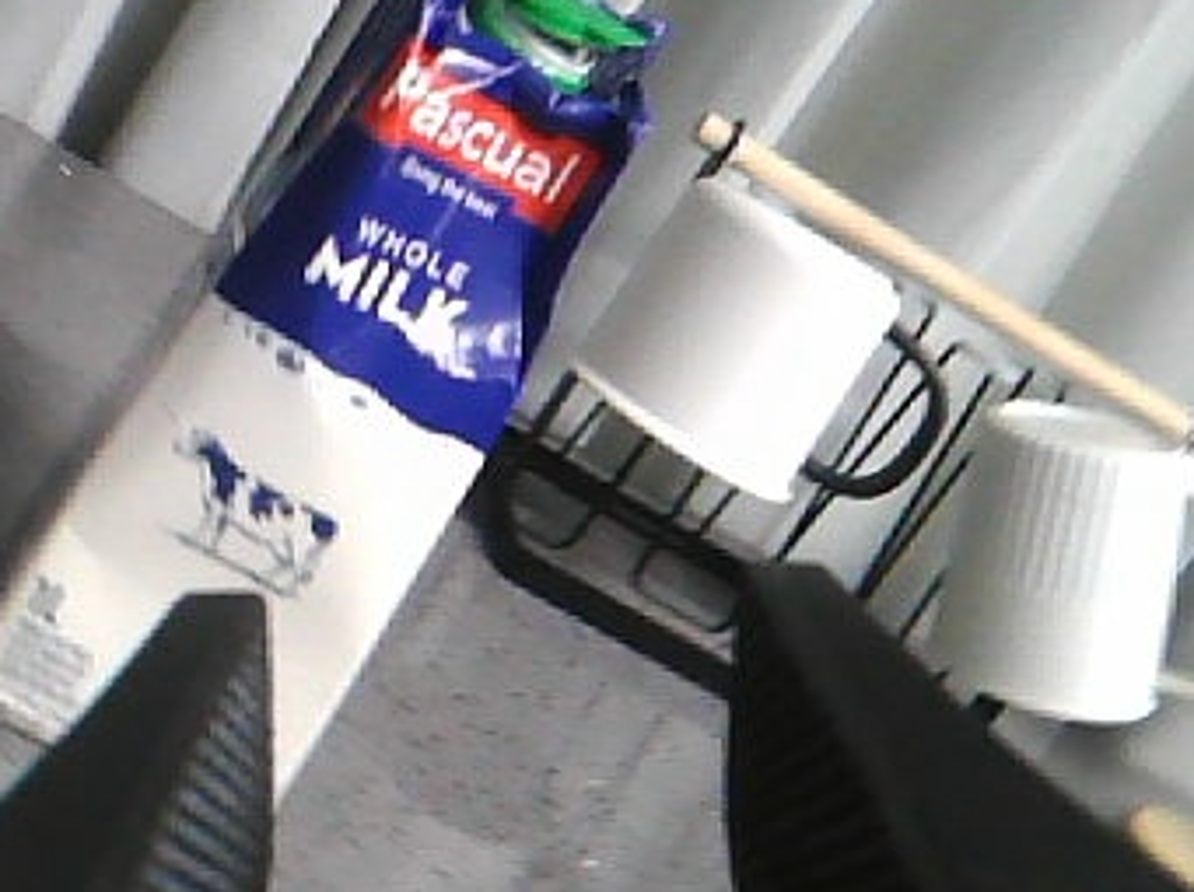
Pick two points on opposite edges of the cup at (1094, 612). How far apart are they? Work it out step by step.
Actual size ≈ 10.7 cm
Edge pixels: (1068, 720), (1139, 427)
Size in pixels = √((1139 - 1068)² + (720 - 427)²) = 301 px
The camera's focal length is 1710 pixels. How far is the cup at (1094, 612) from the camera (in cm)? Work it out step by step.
Depth = focal length · actual size / size in pixels = 1710 · 10.7 / 301 = 60.8 cm
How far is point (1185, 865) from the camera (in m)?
0.728
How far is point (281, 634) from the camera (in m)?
0.363
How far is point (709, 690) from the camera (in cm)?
62.4
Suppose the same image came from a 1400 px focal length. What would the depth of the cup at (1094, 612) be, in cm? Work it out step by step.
Depth = focal length · actual size / size in pixels = 1400 · 10.7 / 301 = 49.8 cm
